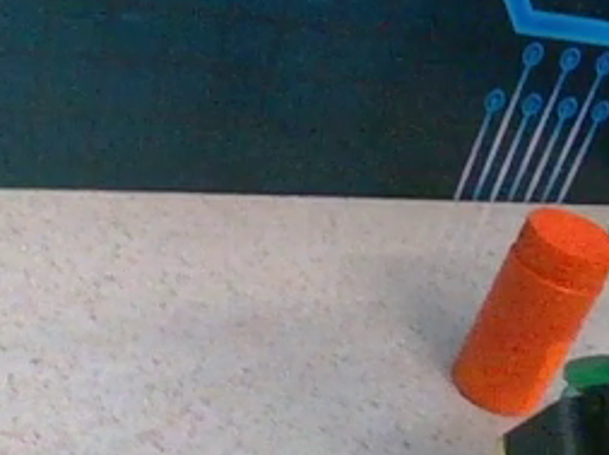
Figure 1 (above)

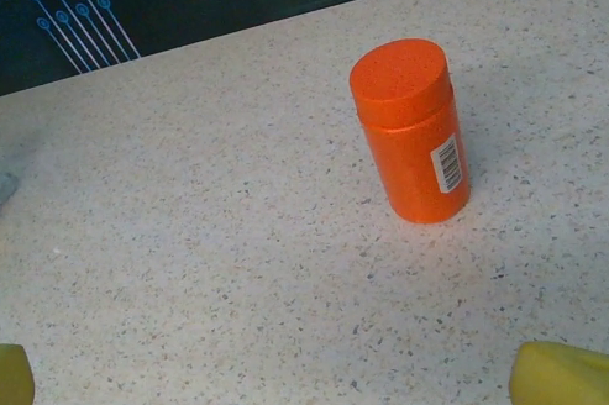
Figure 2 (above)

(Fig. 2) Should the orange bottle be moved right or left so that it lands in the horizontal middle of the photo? left
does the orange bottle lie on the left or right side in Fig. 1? right
